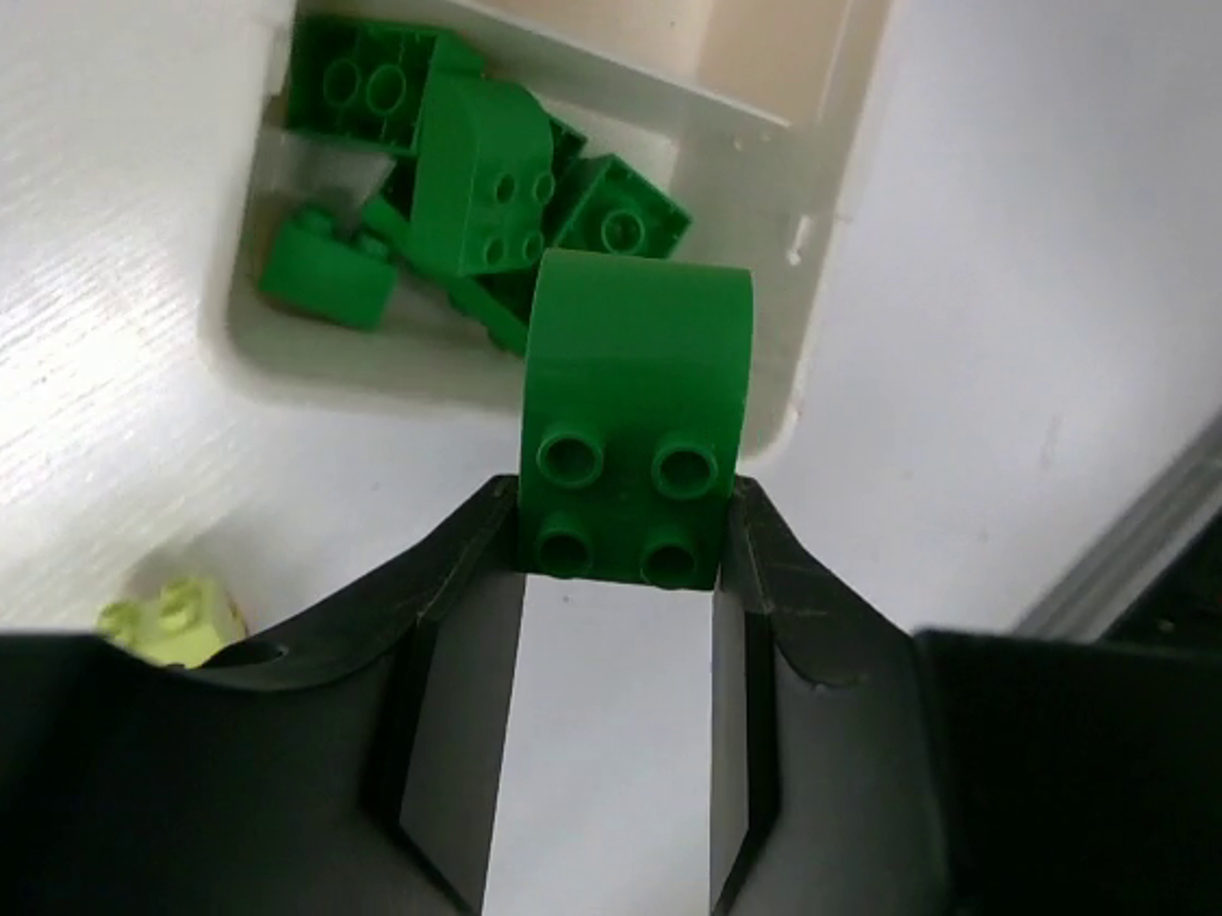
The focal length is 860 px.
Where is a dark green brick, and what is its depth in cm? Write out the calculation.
Position in the image: (632, 417)
Endpoints: (614, 581), (648, 259)
Apparent span = sqrt((648 - 614)**2 + (581 - 259)**2) = 324 px
Real span ~ 4.9 cm
Distance = focal length * real span / apparent span = 860 * 4.9 / 324 = 13.0 cm
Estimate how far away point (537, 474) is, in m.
0.12
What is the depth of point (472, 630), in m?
0.10
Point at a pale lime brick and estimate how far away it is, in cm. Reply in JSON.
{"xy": [176, 619], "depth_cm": 21.6}
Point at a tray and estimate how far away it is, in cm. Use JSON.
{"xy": [854, 92], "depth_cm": 21.5}
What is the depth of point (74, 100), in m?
0.22
